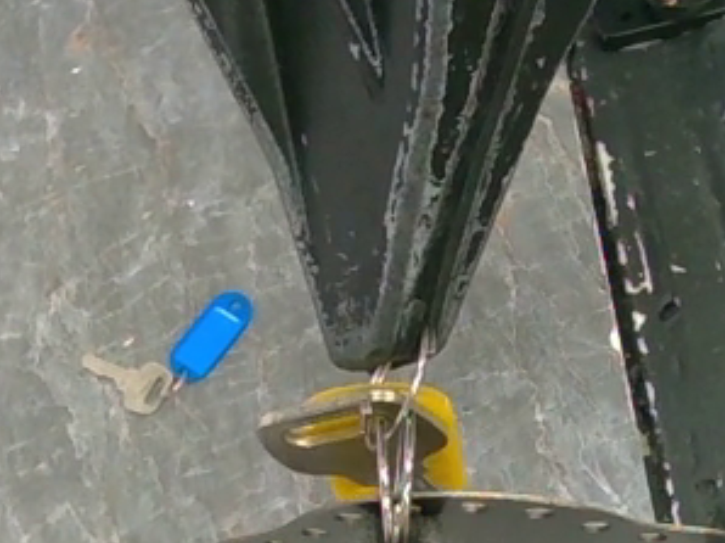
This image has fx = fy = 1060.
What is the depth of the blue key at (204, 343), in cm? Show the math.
Physical size ≈ 5.0 cm
Edges: (175, 379), (245, 295)
Size in pixels = √((245 - 175)² + (379 - 295)²) = 109 px
Depth = focal length · physical size / size in pixels = 1060 · 5.0 / 109 = 48.6 cm
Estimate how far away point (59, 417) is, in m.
0.49
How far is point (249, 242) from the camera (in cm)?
50.5
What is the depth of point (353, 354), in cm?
13.9
